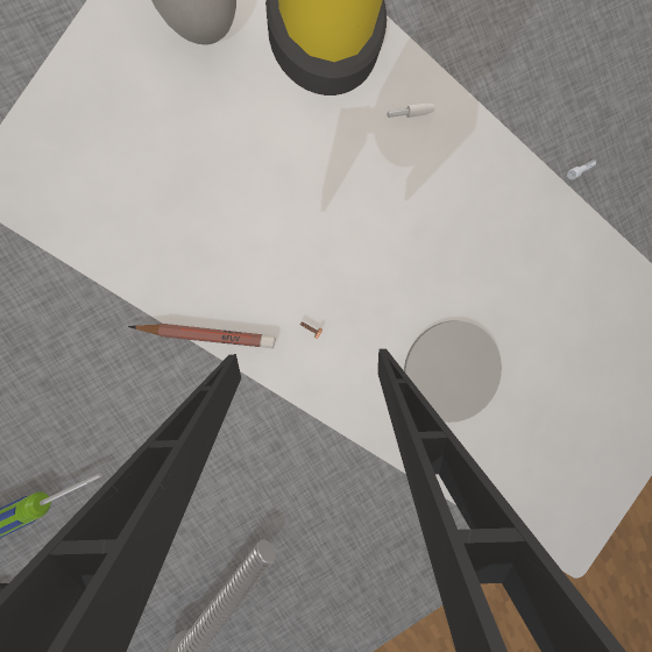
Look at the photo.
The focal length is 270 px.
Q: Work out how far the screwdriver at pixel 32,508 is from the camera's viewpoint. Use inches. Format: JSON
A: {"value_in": 7.8}
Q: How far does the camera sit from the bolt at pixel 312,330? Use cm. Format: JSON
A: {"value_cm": 22.3}
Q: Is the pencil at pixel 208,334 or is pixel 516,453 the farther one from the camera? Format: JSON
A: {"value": "pixel 516,453"}
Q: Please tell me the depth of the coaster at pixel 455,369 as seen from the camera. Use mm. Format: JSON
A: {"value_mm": 245}
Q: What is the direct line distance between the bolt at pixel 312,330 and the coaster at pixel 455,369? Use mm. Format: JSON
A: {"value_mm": 138}
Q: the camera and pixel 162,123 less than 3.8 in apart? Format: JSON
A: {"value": false}
